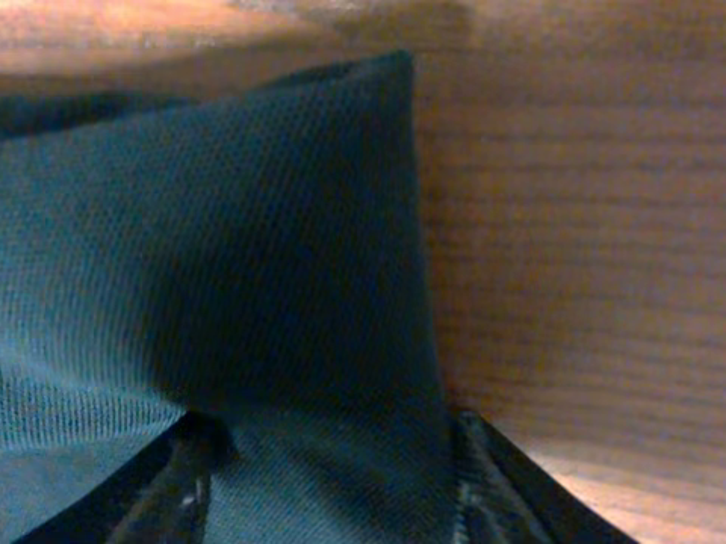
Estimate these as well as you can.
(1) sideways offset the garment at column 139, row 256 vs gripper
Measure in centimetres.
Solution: Left by 3.1 cm.
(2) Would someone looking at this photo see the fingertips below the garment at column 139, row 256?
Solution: Yes.
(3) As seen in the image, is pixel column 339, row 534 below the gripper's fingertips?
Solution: Yes.
